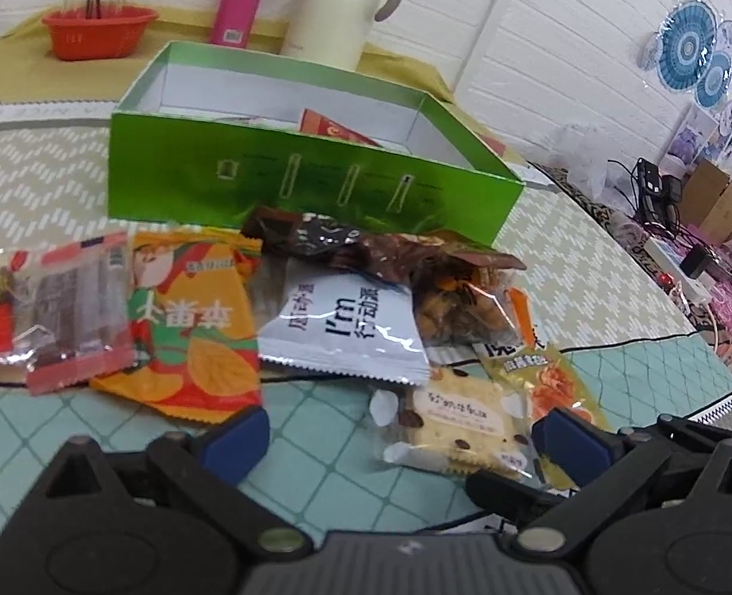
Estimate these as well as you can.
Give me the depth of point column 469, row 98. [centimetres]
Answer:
About 87.5 centimetres from the camera.
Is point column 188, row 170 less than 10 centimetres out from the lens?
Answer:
no
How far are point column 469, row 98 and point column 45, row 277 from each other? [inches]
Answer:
~35.3 inches
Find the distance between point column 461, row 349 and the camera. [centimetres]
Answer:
I'd say 25.1 centimetres.
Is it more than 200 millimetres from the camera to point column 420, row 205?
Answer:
yes
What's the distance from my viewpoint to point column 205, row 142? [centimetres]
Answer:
Close to 22.4 centimetres.
